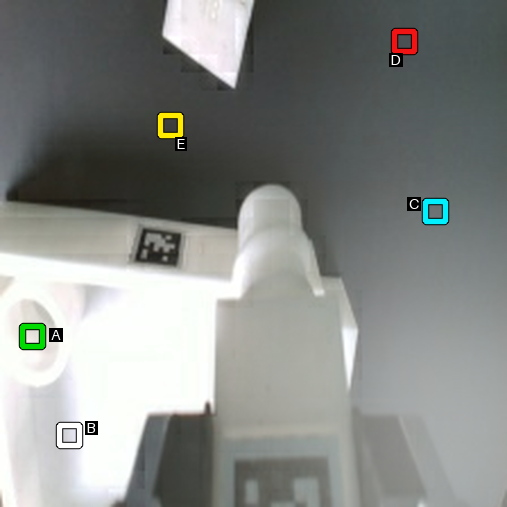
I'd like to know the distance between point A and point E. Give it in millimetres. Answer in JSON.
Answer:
{"value_mm": 100}
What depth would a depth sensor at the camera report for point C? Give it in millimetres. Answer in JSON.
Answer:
{"value_mm": 204}
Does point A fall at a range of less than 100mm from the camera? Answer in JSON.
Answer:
{"value": false}
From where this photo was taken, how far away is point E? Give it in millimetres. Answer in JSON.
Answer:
{"value_mm": 179}
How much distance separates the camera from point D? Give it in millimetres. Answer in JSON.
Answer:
{"value_mm": 178}
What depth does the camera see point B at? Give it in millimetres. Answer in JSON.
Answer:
{"value_mm": 218}
